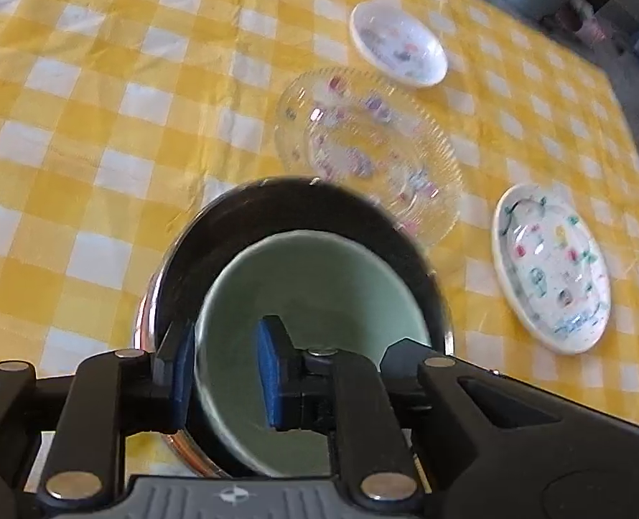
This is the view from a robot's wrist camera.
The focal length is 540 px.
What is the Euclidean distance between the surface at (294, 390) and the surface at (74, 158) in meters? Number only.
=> 0.230
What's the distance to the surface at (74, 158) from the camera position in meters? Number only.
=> 0.274
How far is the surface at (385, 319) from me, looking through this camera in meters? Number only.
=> 0.202
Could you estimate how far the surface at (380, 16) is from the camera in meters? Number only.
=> 0.447
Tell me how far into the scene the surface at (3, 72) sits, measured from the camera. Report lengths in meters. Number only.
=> 0.272
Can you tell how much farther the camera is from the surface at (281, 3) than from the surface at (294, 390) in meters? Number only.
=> 0.302
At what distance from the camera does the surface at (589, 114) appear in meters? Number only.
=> 0.578
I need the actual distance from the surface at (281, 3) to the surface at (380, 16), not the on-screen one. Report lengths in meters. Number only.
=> 0.096
